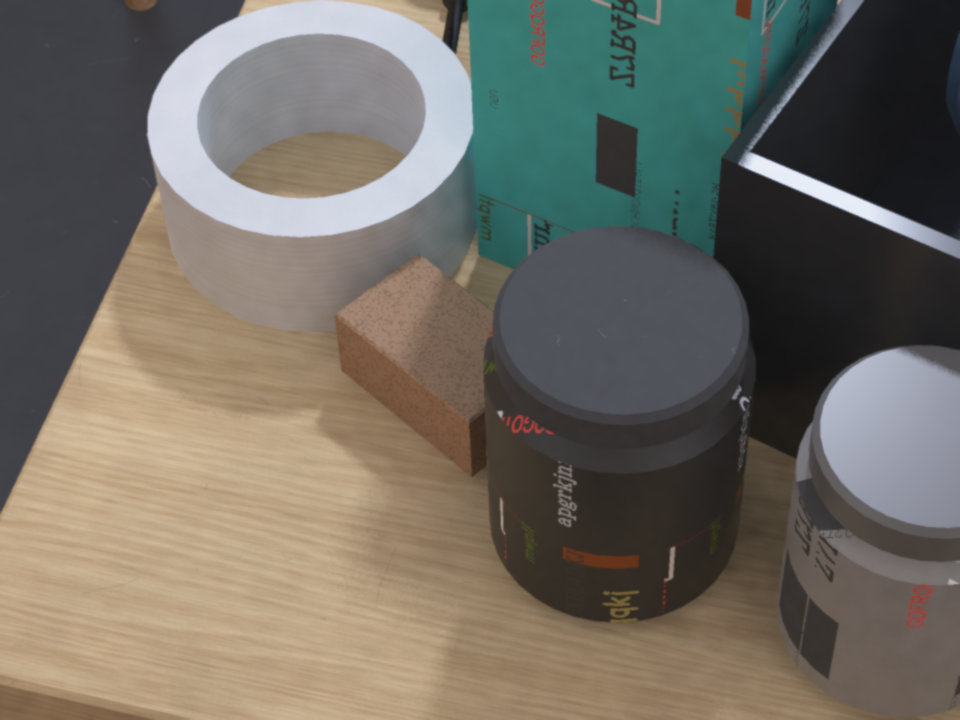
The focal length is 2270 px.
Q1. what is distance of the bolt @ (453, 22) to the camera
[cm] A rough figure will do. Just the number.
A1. 83

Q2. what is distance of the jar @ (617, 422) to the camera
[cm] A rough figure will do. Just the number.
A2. 60

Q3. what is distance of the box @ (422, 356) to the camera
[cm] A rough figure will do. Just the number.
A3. 71

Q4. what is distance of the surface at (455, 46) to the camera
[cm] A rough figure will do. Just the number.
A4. 83

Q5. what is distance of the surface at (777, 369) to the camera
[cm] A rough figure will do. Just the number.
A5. 69

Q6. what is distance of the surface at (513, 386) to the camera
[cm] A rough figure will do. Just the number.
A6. 62

